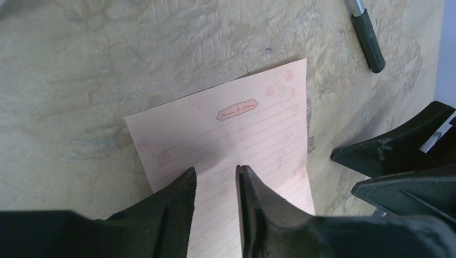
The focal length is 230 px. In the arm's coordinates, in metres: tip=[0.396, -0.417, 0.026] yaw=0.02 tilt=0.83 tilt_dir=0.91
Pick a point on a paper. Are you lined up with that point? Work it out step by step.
Paper: pixel (235, 124)
Where the gripper would land if lowered vertically: (209, 163)
Offset right in the picture ≈ 0.021 m
Offset up in the picture ≈ 0.025 m
Picture right, in the arm's axes = (cos(yaw), sin(yaw)) = (cos(0.02), sin(0.02)) = (1.000, 0.020)
Picture up, in the arm's axes = (-sin(yaw), cos(yaw)) = (-0.020, 1.000)
Move = offset right * picture right + offset up * picture up = 0.021 * (1.000, 0.020) + 0.025 * (-0.020, 1.000) = (0.021, 0.025) m
New position = tip + move = (0.396, -0.417) + (0.021, 0.025) = (0.417, -0.392) m
Distance to move = sqrt(0.021^2 + 0.025^2) = 0.033 m
Lined up (within 0.02 m)? 0.033 >= 0.02, so no
